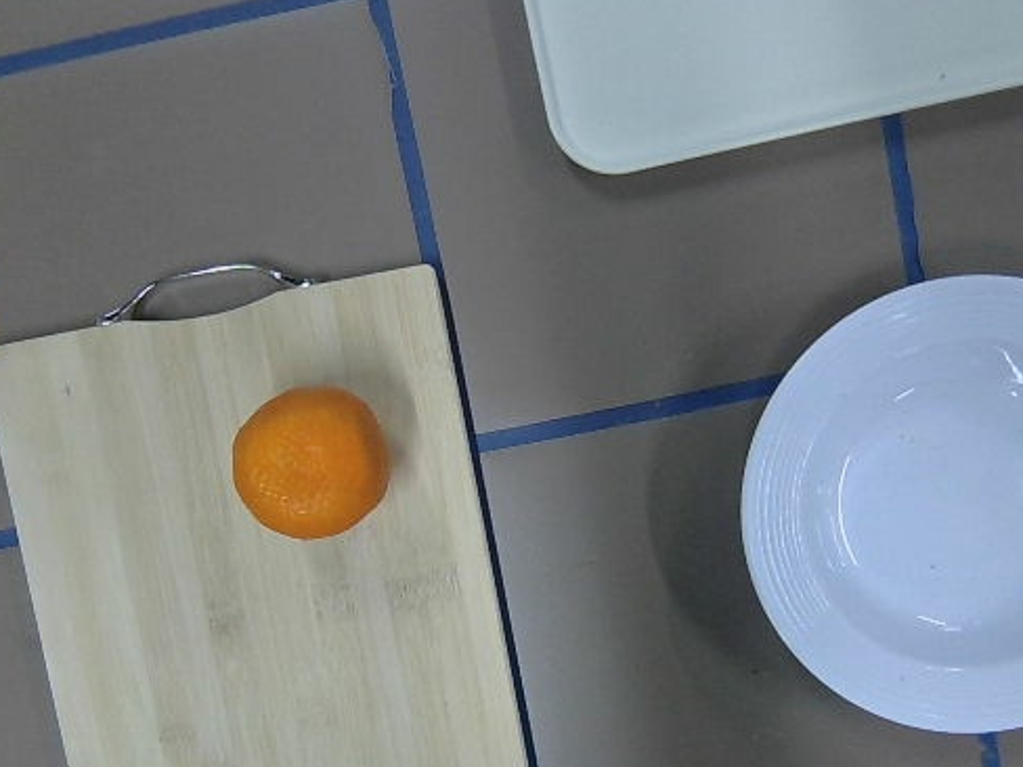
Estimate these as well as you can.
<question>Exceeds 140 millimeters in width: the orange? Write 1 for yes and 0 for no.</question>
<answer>0</answer>
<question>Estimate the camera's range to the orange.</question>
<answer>approximately 431 millimeters</answer>
